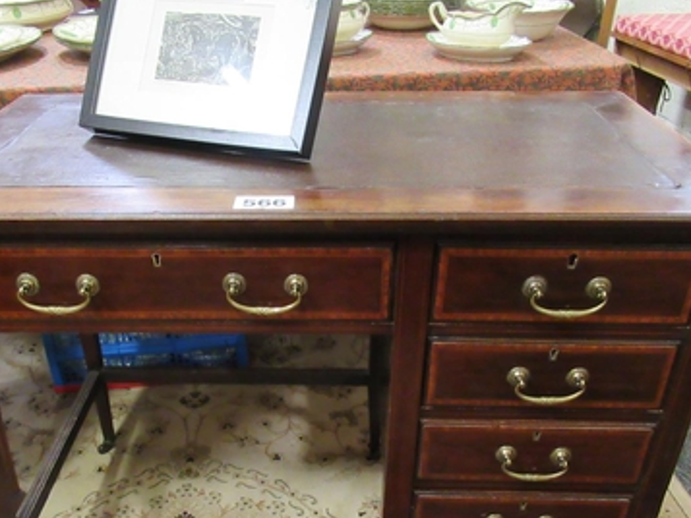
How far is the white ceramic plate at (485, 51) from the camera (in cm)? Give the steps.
Endpoints: (426, 40), (530, 45)
True size ≈ 19.6 cm
Size in pixels = √((530 − 426)² + (45 − 40)²) = 104 px
Focal length ≈ 690 px
Depth = focal length × true size / size in pixels = 690 × 19.6 / 104 = 130.0 cm
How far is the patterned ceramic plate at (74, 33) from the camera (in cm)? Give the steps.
Endpoints: (51, 30), (95, 30)
True size ≈ 8.7 cm
Size in pixels = 95 − 51 = 44 px
Depth = focal length × true size / size in pixels = 690 × 8.7 / 44 = 136.4 cm
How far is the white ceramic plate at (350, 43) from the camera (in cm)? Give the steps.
Endpoints: (332, 52), (371, 36)
True size ≈ 8.1 cm
Size in pixels = √((371 − 332)² + (52 − 36)²) = 42 px
Depth = focal length × true size / size in pixels = 690 × 8.1 / 42 = 133.1 cm
